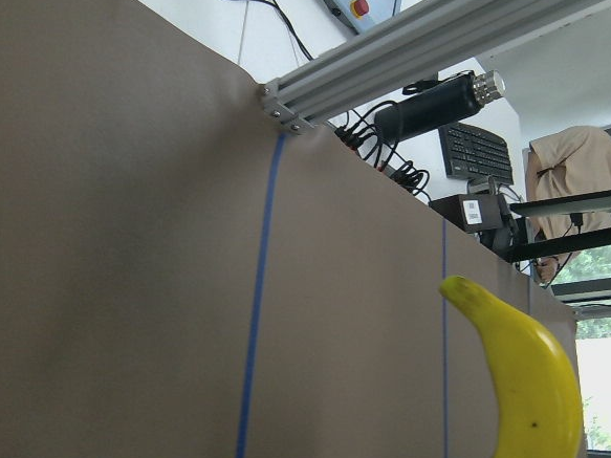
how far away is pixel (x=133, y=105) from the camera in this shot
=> About 413 millimetres.
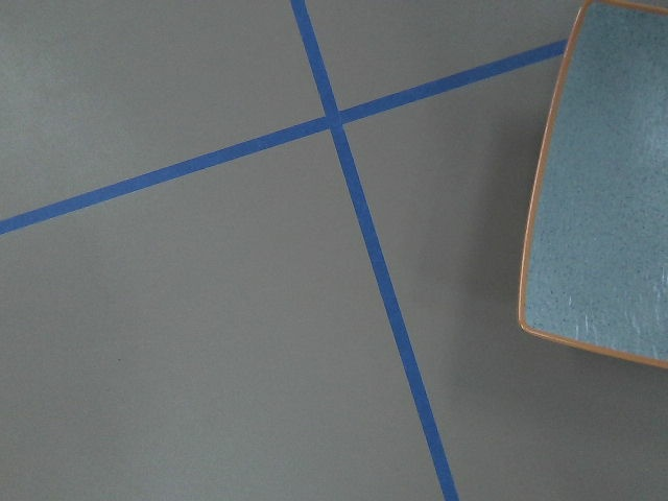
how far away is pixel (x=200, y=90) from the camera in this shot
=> About 364 millimetres.
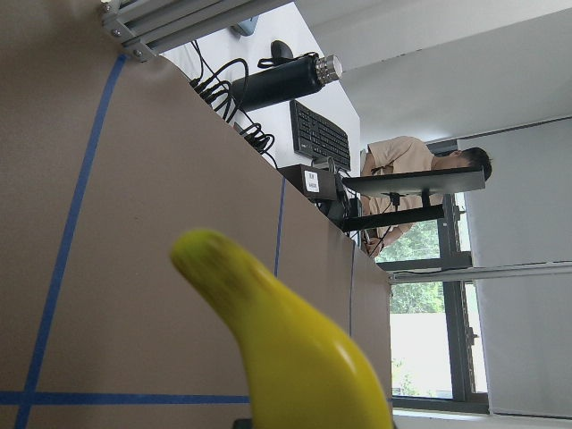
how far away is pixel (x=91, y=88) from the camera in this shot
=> About 430 millimetres.
